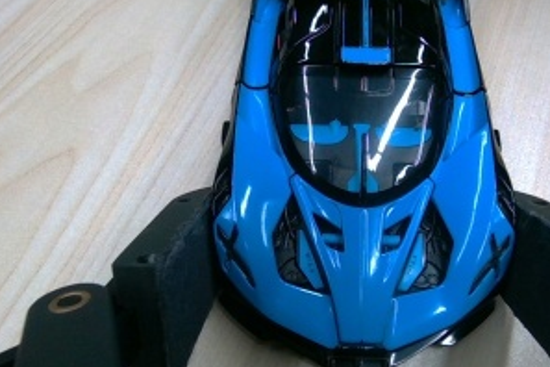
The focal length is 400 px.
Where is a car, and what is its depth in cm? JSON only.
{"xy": [362, 195], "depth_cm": 8.0}
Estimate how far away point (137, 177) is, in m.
0.12
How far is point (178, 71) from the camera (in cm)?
13.4
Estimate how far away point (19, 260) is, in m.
0.11
